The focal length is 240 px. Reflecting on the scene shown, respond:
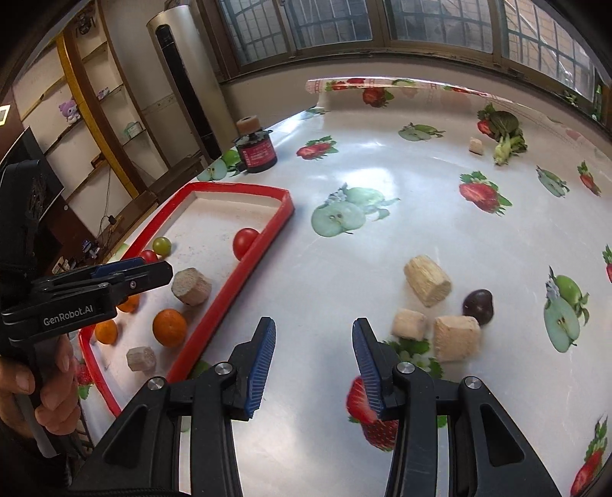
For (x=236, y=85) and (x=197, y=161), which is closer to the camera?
(x=197, y=161)

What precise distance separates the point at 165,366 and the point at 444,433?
0.243 meters

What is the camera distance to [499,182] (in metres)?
0.236

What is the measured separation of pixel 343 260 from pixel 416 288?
7.3cm

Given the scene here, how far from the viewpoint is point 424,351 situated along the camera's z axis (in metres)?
0.151

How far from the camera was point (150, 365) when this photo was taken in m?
0.172

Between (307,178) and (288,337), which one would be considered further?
(307,178)

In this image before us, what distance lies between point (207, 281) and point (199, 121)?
1847mm

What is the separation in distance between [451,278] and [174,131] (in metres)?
2.280

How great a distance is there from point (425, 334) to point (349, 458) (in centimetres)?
10.6

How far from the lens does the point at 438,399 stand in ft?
0.209

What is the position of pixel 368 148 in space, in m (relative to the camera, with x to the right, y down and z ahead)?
(0.089, -0.183, 0.337)

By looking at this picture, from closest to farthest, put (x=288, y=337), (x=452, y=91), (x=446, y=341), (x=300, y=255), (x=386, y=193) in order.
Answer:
(x=446, y=341) → (x=288, y=337) → (x=300, y=255) → (x=386, y=193) → (x=452, y=91)

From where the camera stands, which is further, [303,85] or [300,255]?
[303,85]

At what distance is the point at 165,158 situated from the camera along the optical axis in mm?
1558

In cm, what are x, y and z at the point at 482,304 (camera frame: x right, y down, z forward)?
(12.5, 3.0, 13.8)

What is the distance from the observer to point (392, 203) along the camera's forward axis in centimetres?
24.8

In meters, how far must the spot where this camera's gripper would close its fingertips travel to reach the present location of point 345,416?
0.072

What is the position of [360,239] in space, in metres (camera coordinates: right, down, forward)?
(0.047, -0.024, 0.227)

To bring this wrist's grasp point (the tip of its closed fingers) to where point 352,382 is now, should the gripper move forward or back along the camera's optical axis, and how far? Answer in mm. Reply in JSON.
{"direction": "forward", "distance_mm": 21}

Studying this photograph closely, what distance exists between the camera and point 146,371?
17.9 cm

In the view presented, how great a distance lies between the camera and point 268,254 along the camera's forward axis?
0.241 meters

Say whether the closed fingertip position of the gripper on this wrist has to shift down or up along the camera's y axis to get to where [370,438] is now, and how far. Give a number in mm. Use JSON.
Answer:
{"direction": "down", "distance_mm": 81}

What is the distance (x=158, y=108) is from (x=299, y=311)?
7.397 ft

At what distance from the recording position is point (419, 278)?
0.536ft

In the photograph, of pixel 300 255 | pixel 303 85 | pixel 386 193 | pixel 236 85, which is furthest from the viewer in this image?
pixel 236 85

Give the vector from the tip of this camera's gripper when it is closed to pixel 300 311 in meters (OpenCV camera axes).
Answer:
(-0.011, 0.004, 0.065)
